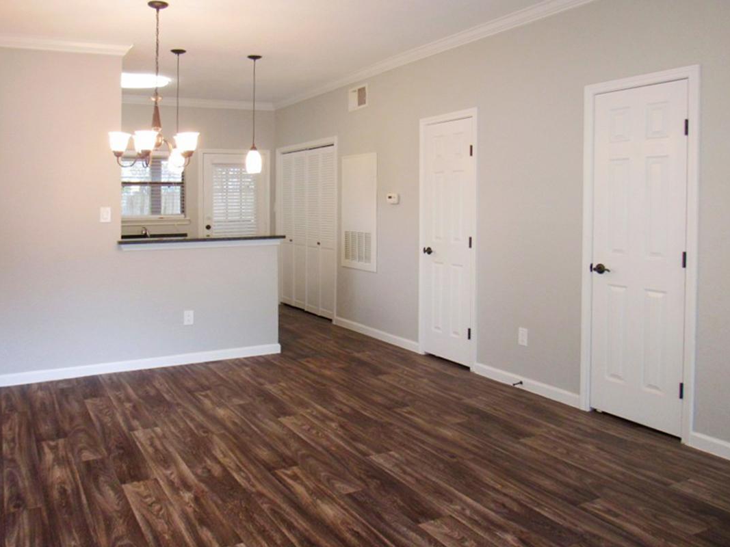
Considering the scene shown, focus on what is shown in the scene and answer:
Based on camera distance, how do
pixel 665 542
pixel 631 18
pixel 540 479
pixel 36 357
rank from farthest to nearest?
pixel 36 357 → pixel 631 18 → pixel 540 479 → pixel 665 542

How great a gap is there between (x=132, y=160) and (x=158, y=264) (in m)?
2.96

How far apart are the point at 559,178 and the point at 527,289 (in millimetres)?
799

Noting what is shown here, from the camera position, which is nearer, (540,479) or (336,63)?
(540,479)

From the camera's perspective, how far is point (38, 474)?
10.5 ft

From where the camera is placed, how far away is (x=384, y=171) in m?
6.14

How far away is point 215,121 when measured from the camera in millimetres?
8204

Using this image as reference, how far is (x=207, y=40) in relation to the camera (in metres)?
5.13

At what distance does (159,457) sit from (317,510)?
106 centimetres

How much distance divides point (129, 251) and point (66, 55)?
153cm

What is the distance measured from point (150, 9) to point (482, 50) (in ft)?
7.65

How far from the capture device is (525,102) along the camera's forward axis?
452cm

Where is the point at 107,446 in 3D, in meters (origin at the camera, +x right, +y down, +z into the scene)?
(-1.40, 0.94, 3.58)

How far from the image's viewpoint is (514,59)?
181 inches

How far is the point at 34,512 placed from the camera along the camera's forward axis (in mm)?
2807

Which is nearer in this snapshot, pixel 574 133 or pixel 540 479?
pixel 540 479

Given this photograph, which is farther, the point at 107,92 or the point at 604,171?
the point at 107,92

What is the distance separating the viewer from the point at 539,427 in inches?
152

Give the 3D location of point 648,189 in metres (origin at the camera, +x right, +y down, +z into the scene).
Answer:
(1.59, -0.47, 3.71)

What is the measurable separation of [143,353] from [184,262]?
0.79 m

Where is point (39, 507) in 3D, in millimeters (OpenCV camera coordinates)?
(-1404, 1010, 2850)

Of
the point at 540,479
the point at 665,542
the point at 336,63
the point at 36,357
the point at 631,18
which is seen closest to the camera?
the point at 665,542

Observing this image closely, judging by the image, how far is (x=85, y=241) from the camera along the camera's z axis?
506 cm
